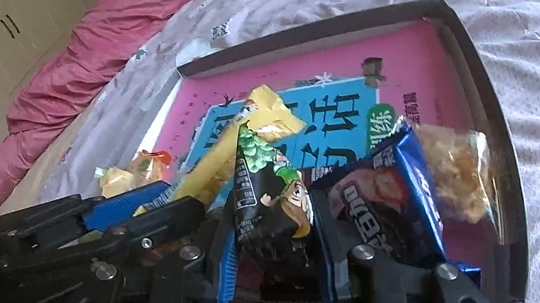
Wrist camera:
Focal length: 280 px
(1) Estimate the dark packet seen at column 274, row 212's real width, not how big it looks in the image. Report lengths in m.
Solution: About 0.03 m
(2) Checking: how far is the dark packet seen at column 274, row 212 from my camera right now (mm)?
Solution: About 95 mm
